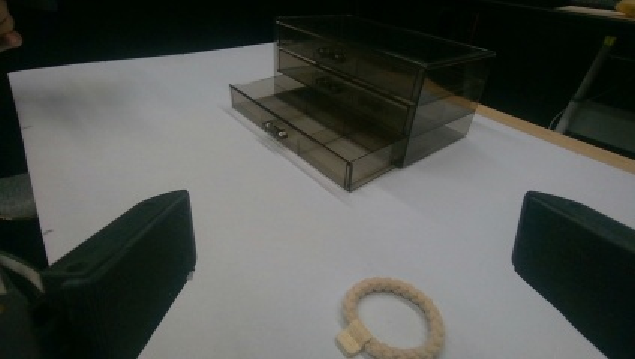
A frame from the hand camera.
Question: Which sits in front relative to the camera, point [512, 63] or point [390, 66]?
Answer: point [390, 66]

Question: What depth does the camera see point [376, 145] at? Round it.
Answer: 35 cm

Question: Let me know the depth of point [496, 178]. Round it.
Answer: 33 cm

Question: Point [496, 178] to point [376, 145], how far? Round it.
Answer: 13 cm

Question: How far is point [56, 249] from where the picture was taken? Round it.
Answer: 22 cm

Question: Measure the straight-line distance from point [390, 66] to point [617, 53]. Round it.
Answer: 159 cm

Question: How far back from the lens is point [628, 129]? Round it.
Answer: 137 cm

